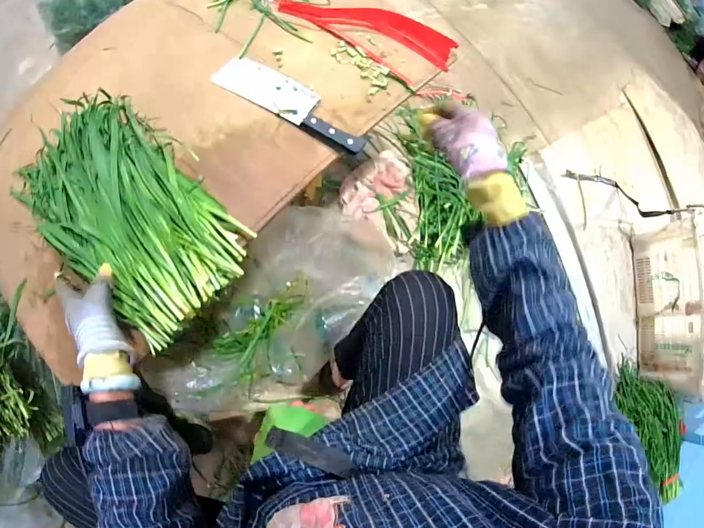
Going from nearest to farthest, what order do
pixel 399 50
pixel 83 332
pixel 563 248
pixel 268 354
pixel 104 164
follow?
pixel 83 332, pixel 104 164, pixel 399 50, pixel 268 354, pixel 563 248

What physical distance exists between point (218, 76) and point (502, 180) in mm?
468

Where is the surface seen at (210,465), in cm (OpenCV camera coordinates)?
(-34.6, 49.5, 72.2)

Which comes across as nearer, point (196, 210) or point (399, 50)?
point (196, 210)

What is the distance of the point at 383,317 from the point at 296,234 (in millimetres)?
322

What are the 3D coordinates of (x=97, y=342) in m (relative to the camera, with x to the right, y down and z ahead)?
(-0.263, 0.077, 0.290)

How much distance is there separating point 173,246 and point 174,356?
402mm

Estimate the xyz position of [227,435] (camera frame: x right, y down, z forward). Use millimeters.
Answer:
(-299, 411, 744)

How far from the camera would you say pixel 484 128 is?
363mm

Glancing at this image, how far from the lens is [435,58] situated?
1.917 ft

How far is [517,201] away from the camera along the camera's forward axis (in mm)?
344

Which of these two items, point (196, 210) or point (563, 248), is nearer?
point (196, 210)

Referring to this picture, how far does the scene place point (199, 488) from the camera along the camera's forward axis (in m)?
0.699

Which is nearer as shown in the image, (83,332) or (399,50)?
(83,332)

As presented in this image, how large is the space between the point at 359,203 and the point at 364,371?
521 millimetres

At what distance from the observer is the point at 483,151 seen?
1.153ft

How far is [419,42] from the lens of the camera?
0.582m

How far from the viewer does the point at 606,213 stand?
1.118m

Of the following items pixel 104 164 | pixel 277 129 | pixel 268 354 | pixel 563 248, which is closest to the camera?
pixel 104 164

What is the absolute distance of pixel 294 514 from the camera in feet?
0.854

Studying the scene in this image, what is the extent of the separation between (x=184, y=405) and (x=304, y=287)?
0.401 m

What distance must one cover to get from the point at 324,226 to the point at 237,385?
1.215 feet

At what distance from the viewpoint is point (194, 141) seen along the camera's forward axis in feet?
1.619
